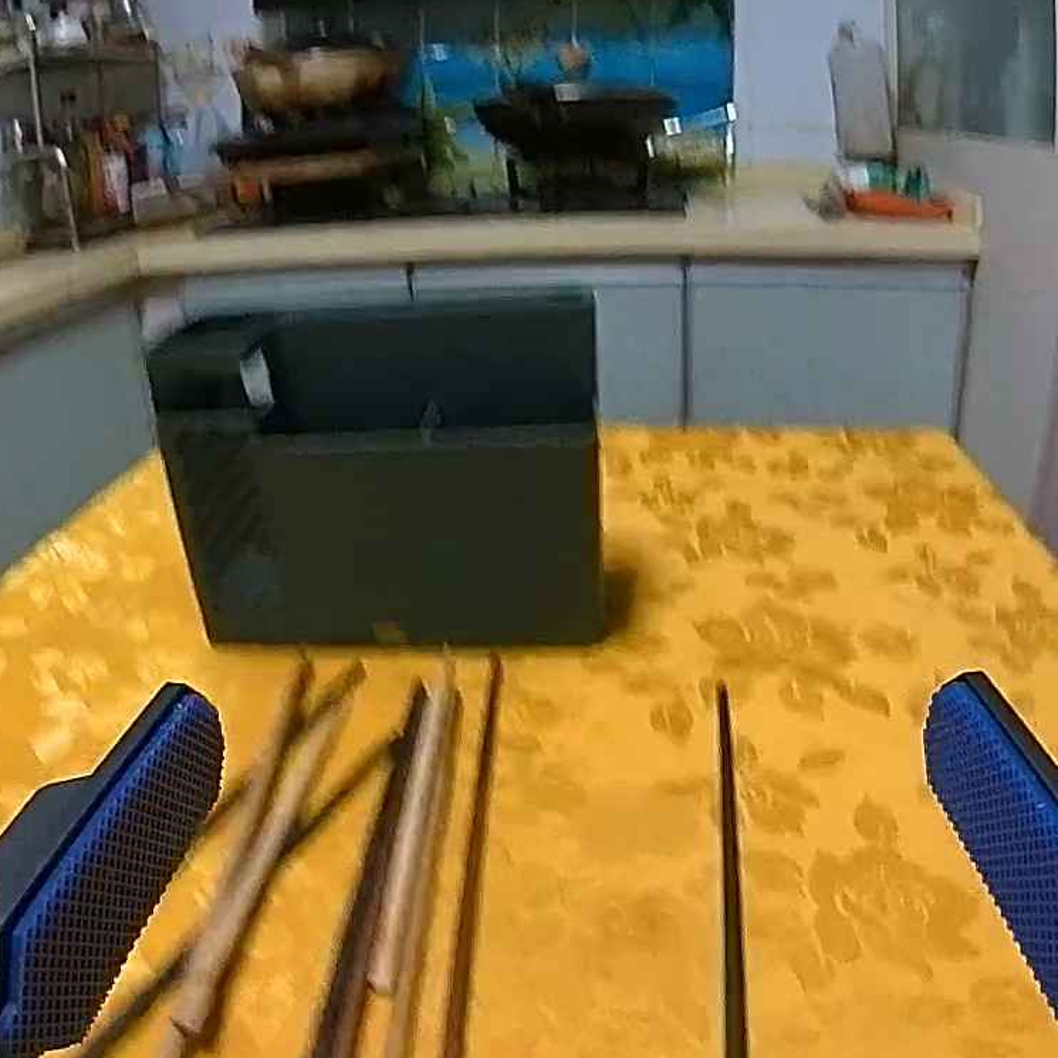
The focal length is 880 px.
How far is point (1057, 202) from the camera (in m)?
0.786
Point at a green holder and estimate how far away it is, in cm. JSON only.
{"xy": [398, 492], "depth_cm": 38.8}
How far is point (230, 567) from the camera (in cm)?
40.7
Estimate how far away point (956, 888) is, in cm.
26.4
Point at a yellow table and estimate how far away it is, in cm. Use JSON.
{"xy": [881, 541], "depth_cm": 50.9}
